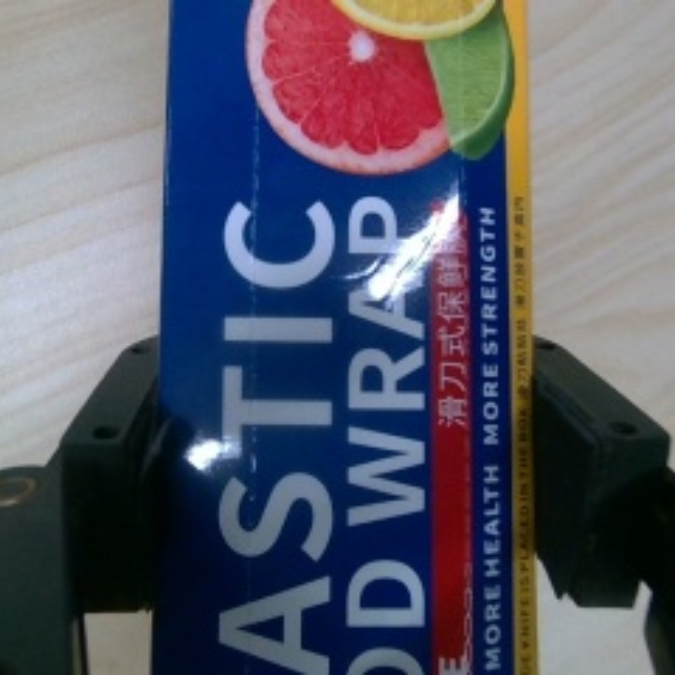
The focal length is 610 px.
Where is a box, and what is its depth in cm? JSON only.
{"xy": [347, 566], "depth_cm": 8.1}
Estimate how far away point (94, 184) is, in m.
0.164
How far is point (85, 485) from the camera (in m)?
0.072
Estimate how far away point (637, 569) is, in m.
0.077
